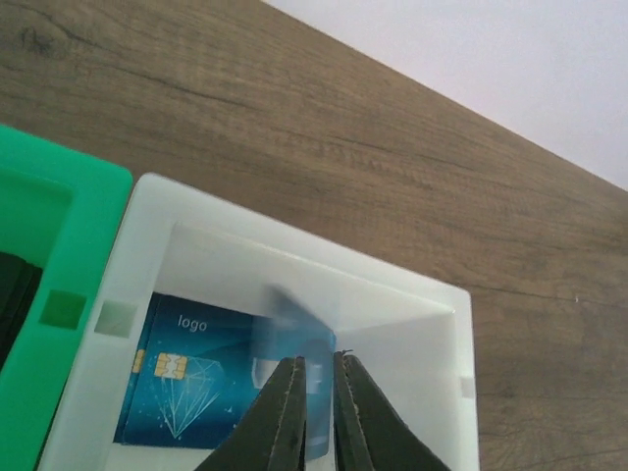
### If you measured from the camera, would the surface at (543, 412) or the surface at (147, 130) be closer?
The surface at (147, 130).

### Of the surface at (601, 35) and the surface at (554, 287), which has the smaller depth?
The surface at (601, 35).

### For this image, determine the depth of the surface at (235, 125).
Around 208 mm.

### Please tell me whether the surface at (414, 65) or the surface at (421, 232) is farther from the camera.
The surface at (414, 65).

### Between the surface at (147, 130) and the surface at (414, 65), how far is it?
Around 220 mm.

